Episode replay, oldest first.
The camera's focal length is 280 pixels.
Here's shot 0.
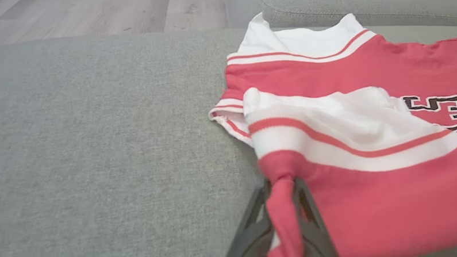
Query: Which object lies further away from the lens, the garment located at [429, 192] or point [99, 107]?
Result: Point [99, 107]
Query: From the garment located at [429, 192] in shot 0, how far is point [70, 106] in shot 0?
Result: Around 25.9 centimetres
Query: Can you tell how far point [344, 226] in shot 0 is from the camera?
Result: Around 11.9 centimetres
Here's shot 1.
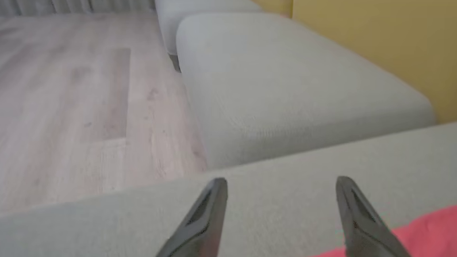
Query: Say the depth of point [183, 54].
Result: Around 121.2 centimetres
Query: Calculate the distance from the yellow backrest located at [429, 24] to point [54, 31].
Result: Around 270.3 centimetres
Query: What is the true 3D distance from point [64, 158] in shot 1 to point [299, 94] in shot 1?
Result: Around 86.6 centimetres
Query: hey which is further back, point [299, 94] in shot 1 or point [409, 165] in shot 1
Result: Point [299, 94] in shot 1
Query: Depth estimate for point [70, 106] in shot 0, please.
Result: Around 24.7 centimetres
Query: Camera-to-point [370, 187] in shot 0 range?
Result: Around 13.7 centimetres
